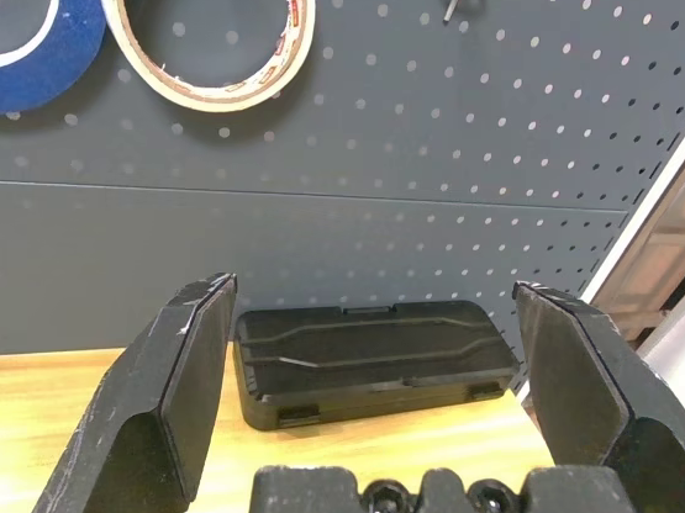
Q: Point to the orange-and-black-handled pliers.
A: Can't see any orange-and-black-handled pliers.
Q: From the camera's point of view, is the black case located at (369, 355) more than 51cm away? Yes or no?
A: No.
